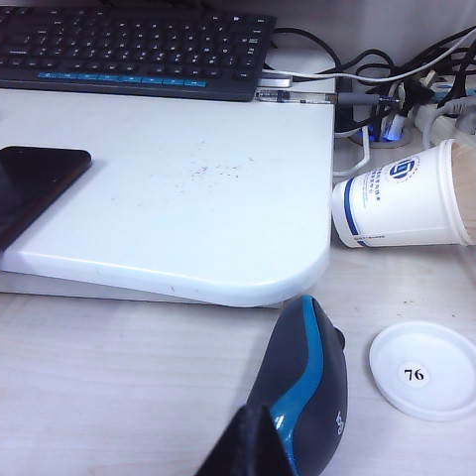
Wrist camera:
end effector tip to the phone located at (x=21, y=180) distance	30 centimetres
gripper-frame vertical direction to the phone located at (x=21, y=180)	down
